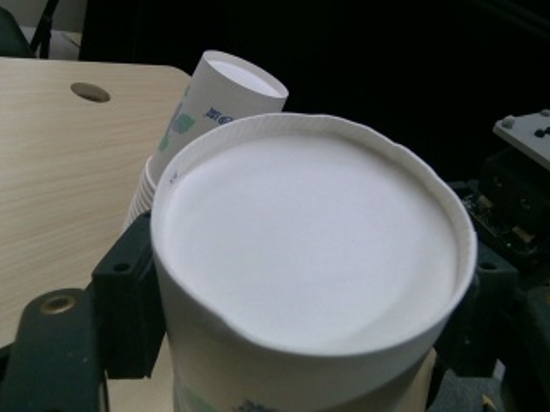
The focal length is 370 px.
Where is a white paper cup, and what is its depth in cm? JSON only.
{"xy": [315, 237], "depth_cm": 7.6}
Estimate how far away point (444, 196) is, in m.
0.078
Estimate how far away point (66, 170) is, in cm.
35.3
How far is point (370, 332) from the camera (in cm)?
6.3
